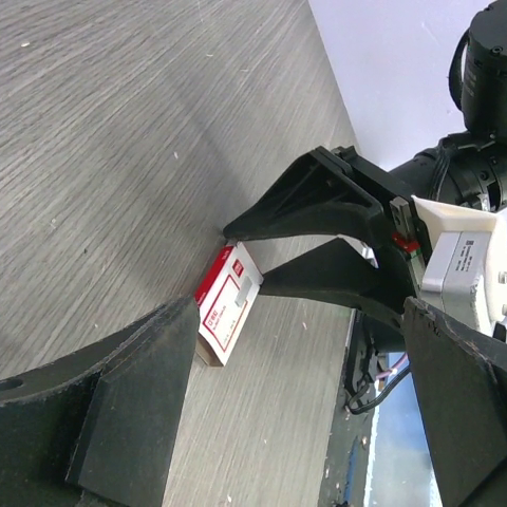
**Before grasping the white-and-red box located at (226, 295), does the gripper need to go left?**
Yes

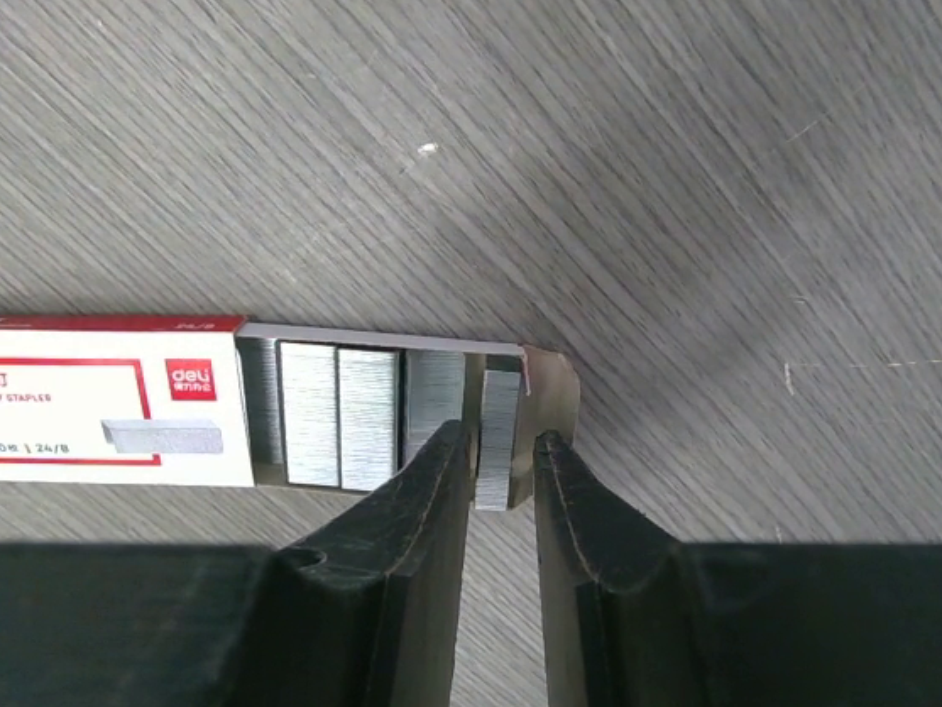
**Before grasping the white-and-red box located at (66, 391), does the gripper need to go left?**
Yes

